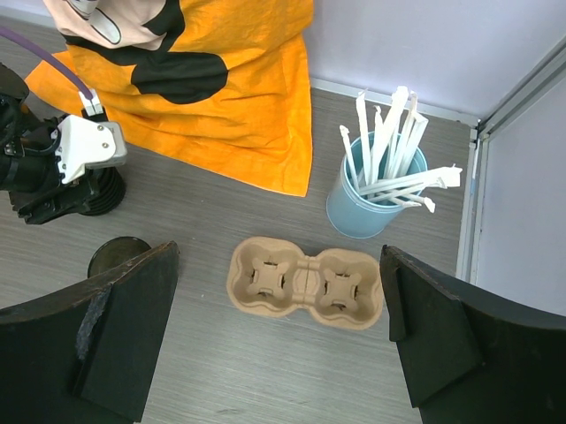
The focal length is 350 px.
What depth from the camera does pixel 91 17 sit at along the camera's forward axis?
408 mm

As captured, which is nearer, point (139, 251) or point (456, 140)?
point (139, 251)

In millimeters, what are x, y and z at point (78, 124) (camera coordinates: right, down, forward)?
(-203, -86, 338)

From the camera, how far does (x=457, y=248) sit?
56.0 centimetres

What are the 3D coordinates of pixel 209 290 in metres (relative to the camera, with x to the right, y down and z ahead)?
(-0.115, 0.120, 0.528)

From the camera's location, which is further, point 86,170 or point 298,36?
point 298,36

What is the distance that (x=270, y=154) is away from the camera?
59.0 centimetres

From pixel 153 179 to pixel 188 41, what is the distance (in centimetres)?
24.5

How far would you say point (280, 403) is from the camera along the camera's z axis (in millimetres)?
481

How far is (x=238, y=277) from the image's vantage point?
0.475 meters

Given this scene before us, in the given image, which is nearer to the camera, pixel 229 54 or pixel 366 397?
pixel 229 54

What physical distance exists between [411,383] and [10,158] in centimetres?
38.0

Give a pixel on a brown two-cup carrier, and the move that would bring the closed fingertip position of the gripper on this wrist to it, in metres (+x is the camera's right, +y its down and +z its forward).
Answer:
(305, 283), offset (0.032, 0.079, 0.321)

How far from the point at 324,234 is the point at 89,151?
0.351 metres

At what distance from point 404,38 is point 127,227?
21.02 inches

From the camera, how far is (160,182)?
1.906 feet

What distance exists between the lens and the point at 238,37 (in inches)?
16.66

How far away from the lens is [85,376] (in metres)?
0.080
